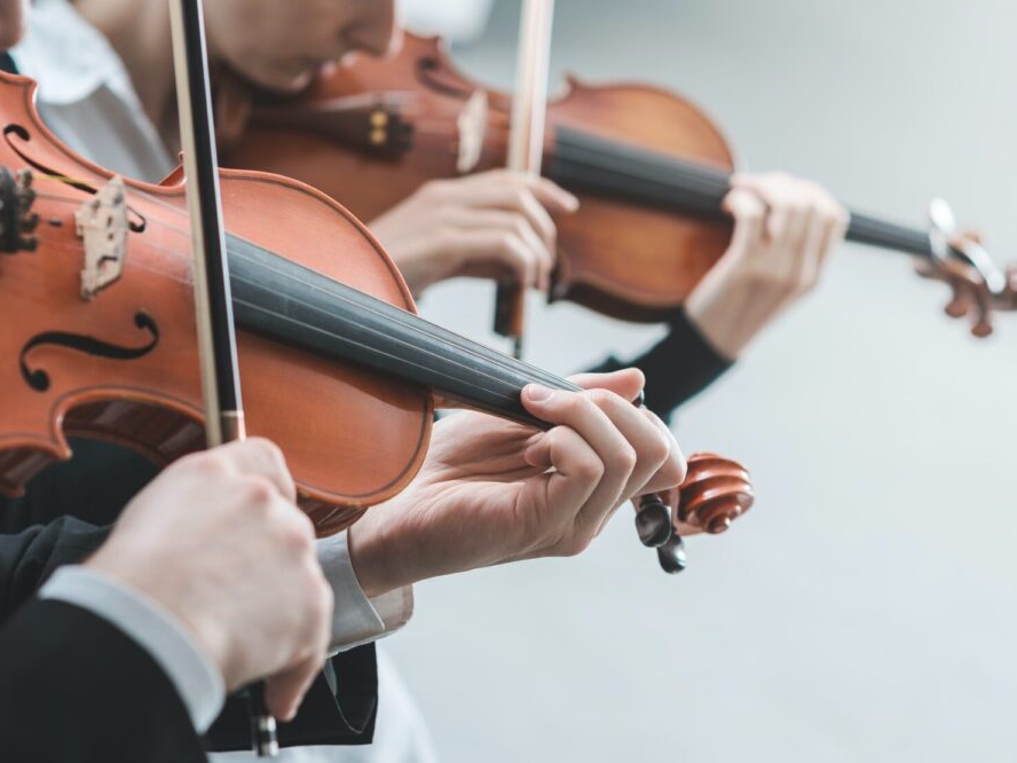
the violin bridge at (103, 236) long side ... 4.1 centimeters
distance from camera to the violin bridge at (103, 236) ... 64.9 centimeters
